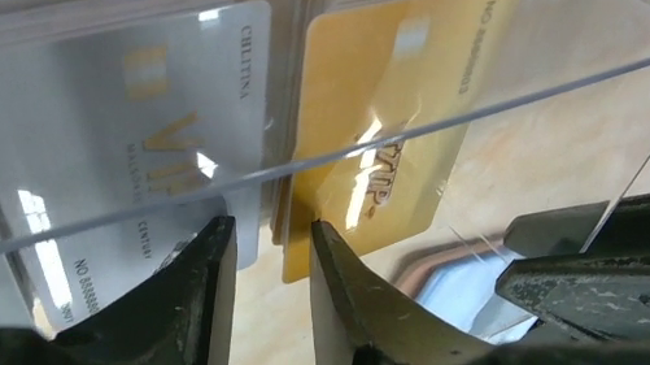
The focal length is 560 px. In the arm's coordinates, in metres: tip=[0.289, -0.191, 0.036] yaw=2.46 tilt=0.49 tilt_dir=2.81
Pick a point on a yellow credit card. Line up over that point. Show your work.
Yellow credit card: pixel (398, 56)
Where the gripper would land: (254, 211)
Gap right in the picture ≈ 0.032 m
Gap up in the picture ≈ 0.046 m
Picture right, in the arm's axes = (cos(yaw), sin(yaw)) = (cos(2.46), sin(2.46)) = (-0.777, 0.630)
Picture up, in the arm's axes = (-sin(yaw), cos(yaw)) = (-0.630, -0.777)
Move = gap right × picture right + gap up × picture up = 0.032 × (-0.777, 0.630) + 0.046 × (-0.630, -0.777) = (-0.054, -0.016) m
Goal = tip + move = (0.289, -0.191) + (-0.054, -0.016) = (0.235, -0.207) m
Length of the move = √((-0.054)² + (-0.016)²) = 0.056 m
Lined up already (within 0.02 m)? 0.056 ≥ 0.02, so no
